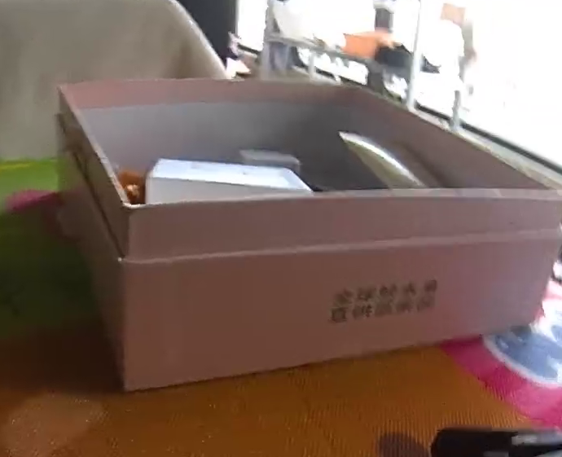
Depth comparison between pixel x=469, y=101 and pixel x=144, y=209: which is farther? Format: JSON -> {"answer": "pixel x=469, y=101"}
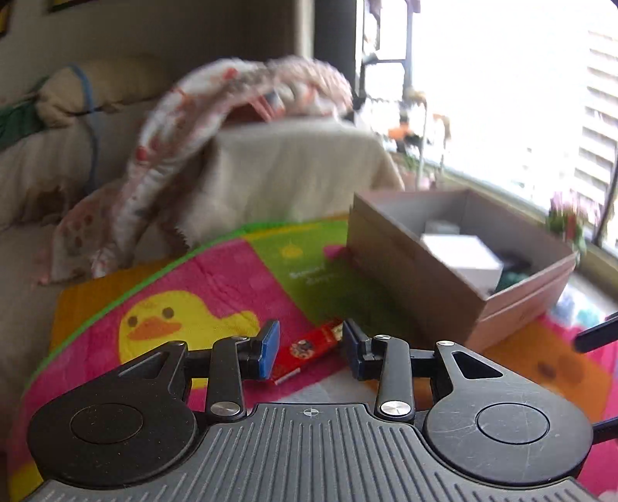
Depth comparison between pixel x=319, y=70 and pixel x=468, y=84: which is farther? Format: JSON -> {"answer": "pixel x=468, y=84"}
